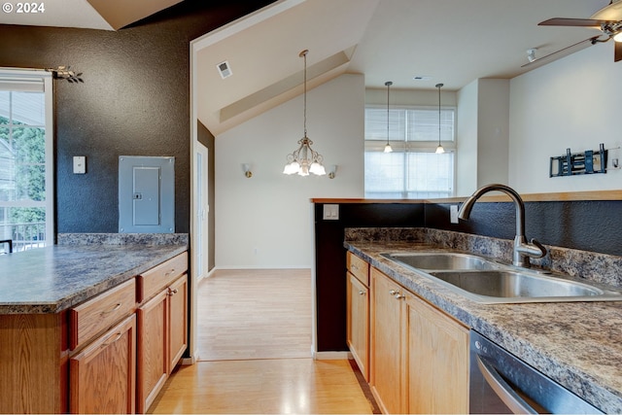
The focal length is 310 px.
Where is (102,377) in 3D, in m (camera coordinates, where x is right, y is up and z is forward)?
(-0.76, -0.62, 1.13)

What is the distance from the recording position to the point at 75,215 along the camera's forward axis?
2162mm

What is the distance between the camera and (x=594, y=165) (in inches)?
168

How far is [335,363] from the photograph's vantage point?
227 cm

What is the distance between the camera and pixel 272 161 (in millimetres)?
5633

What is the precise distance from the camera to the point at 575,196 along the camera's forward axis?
112cm

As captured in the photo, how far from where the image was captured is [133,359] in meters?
1.39

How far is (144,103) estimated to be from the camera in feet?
7.23

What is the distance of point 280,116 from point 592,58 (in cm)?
466

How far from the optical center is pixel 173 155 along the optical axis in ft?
7.32

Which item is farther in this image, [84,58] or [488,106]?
[488,106]

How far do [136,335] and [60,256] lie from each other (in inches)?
25.3

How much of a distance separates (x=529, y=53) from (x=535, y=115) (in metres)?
1.11

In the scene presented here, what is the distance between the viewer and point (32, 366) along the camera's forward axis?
906 mm

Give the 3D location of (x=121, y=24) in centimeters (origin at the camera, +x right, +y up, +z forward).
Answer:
(-131, 126, 215)

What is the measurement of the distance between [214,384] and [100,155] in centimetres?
175

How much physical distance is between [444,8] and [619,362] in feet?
13.1

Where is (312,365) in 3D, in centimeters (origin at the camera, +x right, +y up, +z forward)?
(1, -114, 223)

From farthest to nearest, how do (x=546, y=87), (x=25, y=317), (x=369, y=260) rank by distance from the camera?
(x=546, y=87) > (x=369, y=260) > (x=25, y=317)

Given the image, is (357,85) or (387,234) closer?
(387,234)

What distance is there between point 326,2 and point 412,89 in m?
3.82

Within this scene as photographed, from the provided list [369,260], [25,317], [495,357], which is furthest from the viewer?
[369,260]

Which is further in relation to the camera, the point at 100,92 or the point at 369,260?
the point at 100,92
